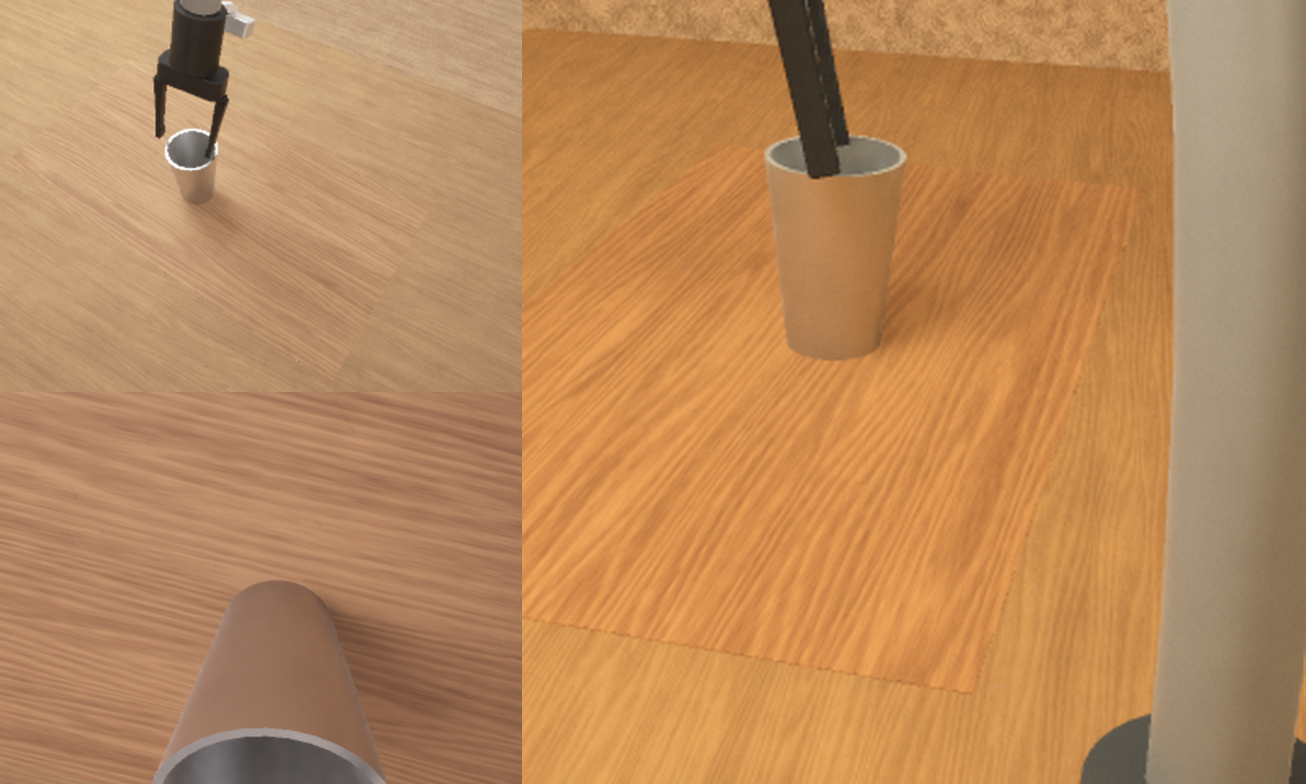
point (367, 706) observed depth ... 27.2 centimeters
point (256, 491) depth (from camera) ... 22.0 centimeters
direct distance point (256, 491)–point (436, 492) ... 7.3 centimeters
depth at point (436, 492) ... 21.7 centimeters
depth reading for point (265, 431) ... 20.8 centimeters
